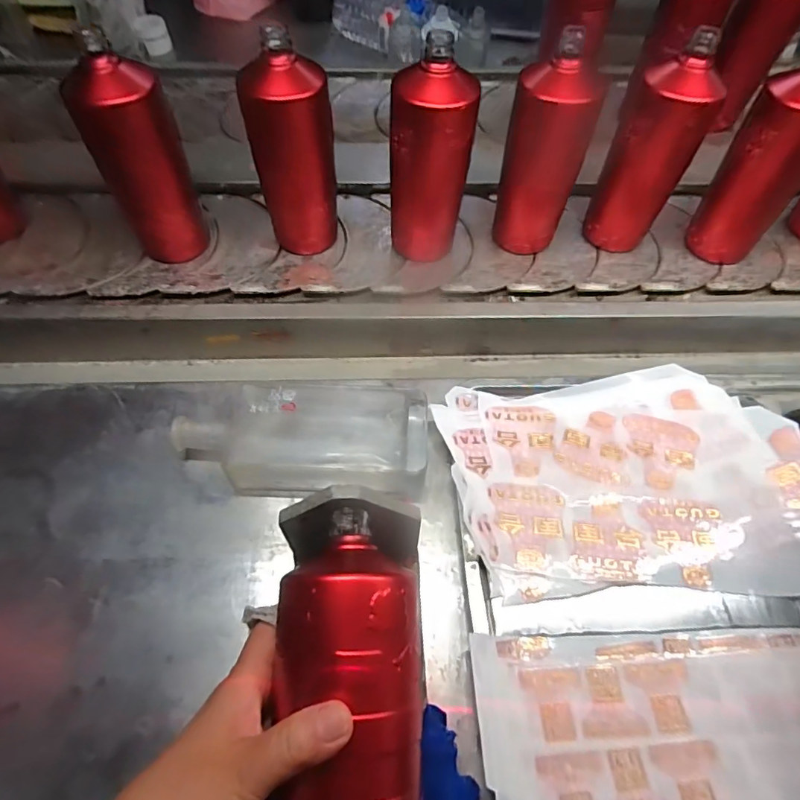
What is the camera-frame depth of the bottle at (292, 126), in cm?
52.5
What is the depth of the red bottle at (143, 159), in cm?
51.0
